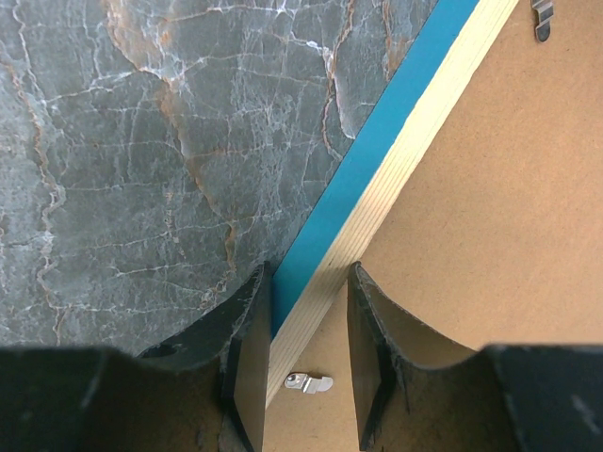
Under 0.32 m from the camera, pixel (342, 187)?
yep
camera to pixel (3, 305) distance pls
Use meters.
0.119
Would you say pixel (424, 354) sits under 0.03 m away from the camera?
nope
